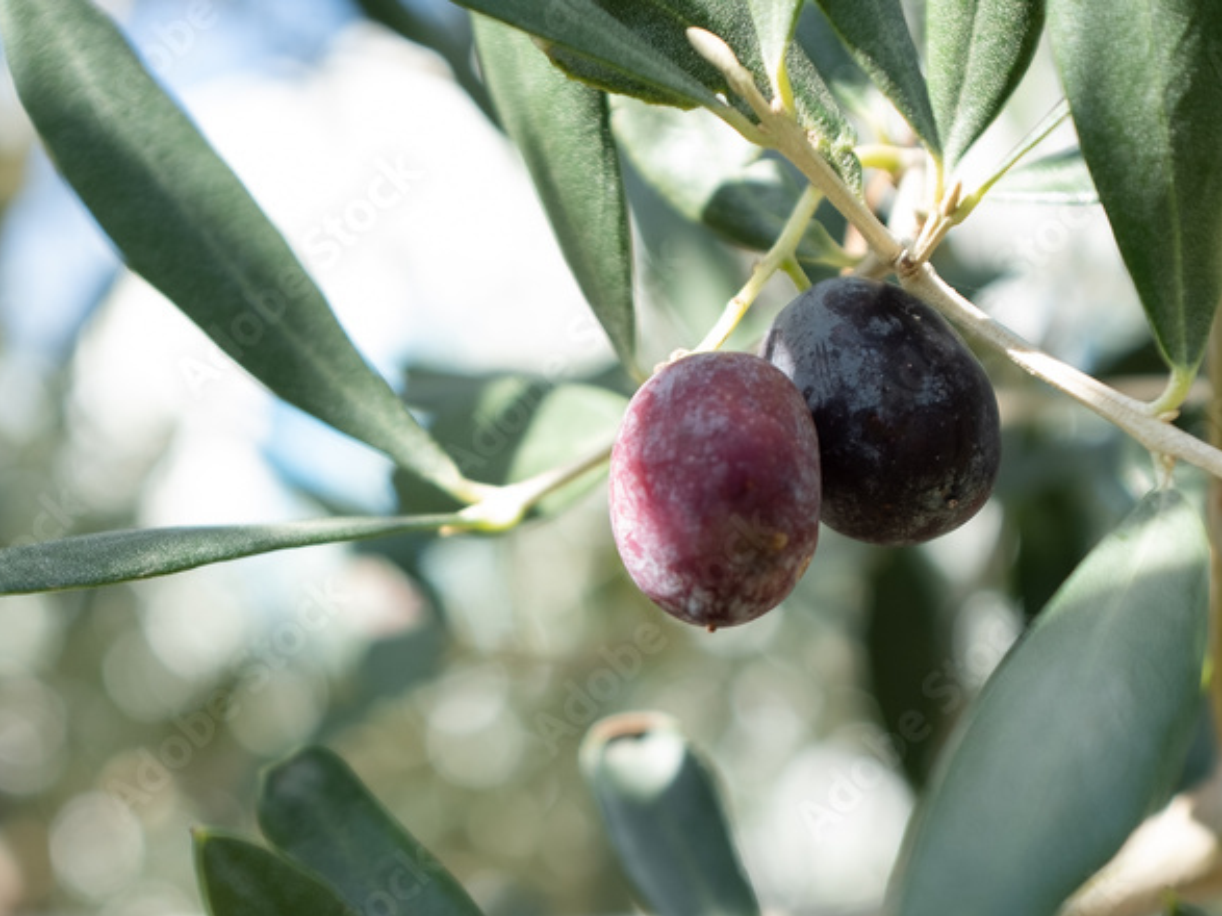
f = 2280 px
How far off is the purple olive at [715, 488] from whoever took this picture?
around 17.7 cm
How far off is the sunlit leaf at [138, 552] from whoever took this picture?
around 18.7 cm
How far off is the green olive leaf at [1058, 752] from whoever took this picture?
around 16.8 cm
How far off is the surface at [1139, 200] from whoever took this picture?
around 18.7 cm
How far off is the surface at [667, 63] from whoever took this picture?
around 17.8 cm
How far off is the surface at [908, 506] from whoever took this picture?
around 19.5 cm
